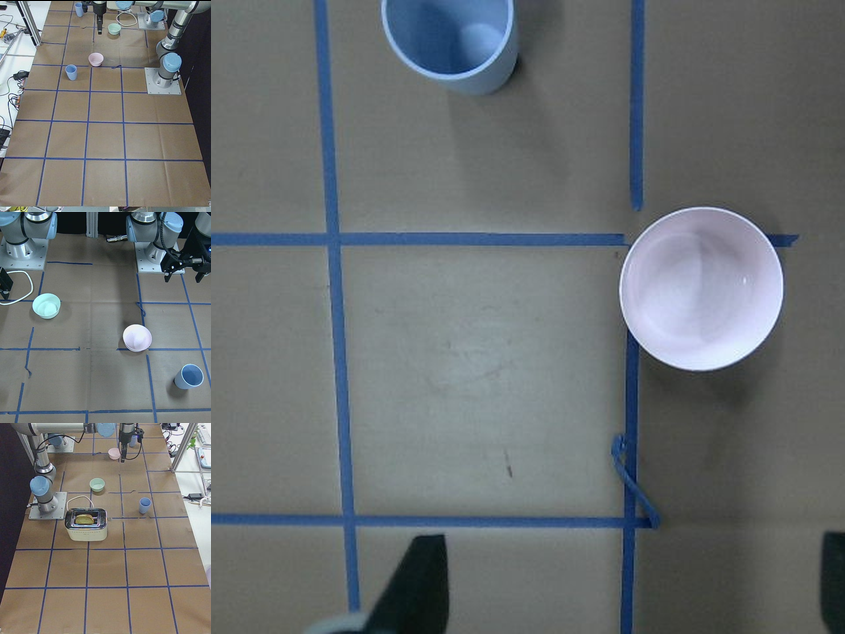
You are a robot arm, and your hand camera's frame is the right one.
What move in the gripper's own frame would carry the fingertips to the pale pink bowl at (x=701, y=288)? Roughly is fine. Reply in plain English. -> Roughly 8 cm right, 5 cm up and 33 cm forward.
